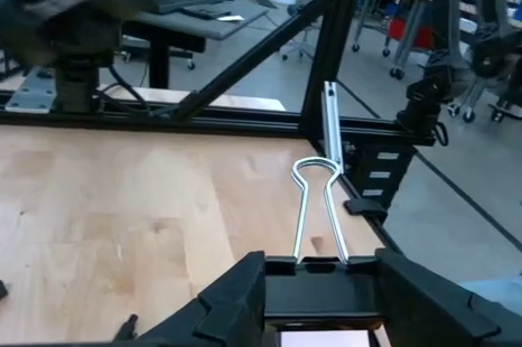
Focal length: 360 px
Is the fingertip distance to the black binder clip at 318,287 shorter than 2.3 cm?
yes
